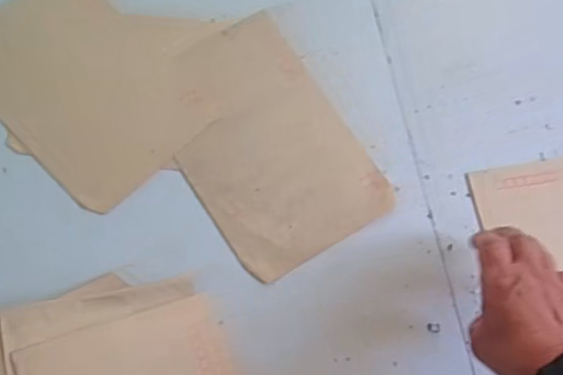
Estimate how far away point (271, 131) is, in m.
0.553
